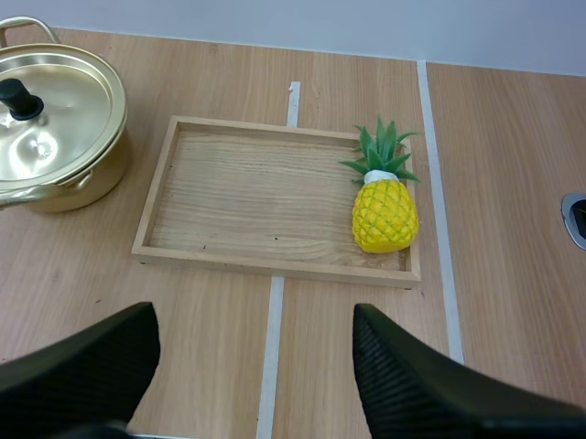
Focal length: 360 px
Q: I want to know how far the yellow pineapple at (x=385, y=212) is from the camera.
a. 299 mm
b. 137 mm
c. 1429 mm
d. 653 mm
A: a.
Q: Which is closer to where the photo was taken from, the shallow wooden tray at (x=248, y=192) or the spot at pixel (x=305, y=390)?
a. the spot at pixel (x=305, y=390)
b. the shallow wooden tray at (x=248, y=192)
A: a.
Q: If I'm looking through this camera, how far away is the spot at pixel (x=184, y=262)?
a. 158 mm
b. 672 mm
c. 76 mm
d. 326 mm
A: d.
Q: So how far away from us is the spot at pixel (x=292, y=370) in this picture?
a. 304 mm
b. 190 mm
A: a.
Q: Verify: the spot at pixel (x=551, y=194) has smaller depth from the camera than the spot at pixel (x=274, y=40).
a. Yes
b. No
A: a.
